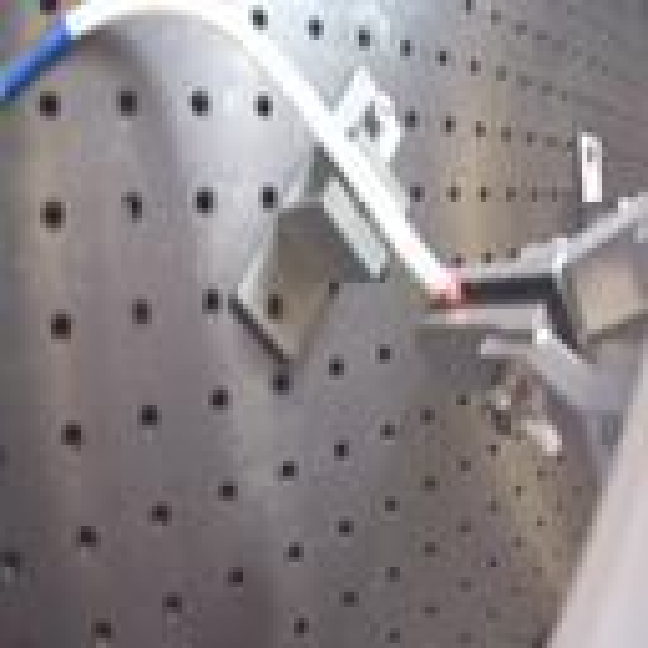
Question: Is the spot at pixel column 412, row 144 nearer to the point the photo was taken from than the spot at pixel column 169, row 610?
Answer: Nope

Question: Find out if the spot at pixel column 280, row 220 is farther than 23 cm from the camera
Answer: Nope

Question: Distance of the spot at pixel column 240, row 554 from the lens? Report lengths in centimetres.
Answer: 17.9

Question: Depth to the spot at pixel column 468, row 539, please. Report lengths in centimetres.
Answer: 25.8

